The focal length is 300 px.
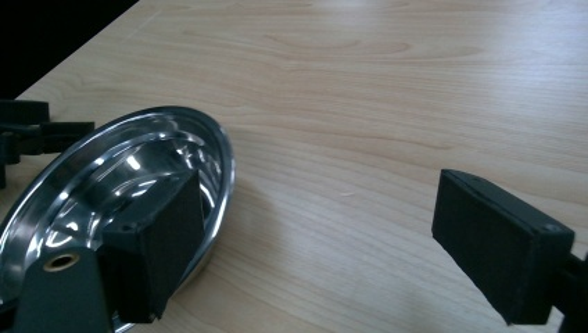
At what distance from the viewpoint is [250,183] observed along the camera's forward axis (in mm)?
196

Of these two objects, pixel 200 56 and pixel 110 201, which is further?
pixel 200 56

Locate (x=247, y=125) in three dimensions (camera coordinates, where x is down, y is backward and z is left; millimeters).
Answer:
(-32, -230, 34)

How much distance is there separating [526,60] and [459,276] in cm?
15.6

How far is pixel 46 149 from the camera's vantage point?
22.1 cm

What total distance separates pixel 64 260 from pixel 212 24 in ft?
1.114

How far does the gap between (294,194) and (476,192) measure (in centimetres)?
11.2

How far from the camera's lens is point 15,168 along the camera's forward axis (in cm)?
27.9

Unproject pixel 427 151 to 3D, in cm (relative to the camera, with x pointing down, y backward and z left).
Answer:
(-0.9, -17.6, -7.9)

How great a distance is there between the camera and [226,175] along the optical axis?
5.64 inches

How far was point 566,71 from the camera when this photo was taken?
0.602 feet

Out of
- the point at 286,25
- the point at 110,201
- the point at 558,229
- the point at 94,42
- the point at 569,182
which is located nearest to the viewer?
the point at 558,229

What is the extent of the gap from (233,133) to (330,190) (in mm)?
93

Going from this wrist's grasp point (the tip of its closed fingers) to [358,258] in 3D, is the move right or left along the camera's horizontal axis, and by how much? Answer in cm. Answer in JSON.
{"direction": "right", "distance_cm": 2.4}

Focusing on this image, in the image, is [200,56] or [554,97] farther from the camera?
[200,56]

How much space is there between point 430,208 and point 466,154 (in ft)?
0.133

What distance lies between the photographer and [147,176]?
20.4 centimetres

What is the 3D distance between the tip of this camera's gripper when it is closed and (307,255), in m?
0.060

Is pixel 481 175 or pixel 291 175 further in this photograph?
pixel 291 175

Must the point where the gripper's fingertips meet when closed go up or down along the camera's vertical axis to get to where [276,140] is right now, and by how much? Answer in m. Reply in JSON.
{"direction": "up", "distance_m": 0.027}

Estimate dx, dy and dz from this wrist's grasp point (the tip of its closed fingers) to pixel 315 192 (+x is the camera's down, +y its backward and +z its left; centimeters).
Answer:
(0.7, -6.7, -0.5)

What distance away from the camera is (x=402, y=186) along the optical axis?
0.548ft

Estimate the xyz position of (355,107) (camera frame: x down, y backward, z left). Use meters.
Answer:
(-0.042, -0.211, -0.044)

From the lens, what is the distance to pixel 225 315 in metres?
0.151

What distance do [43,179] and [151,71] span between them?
6.78 inches

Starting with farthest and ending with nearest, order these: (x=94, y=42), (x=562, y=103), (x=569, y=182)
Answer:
(x=94, y=42)
(x=562, y=103)
(x=569, y=182)

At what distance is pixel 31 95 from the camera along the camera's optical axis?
36.2 cm
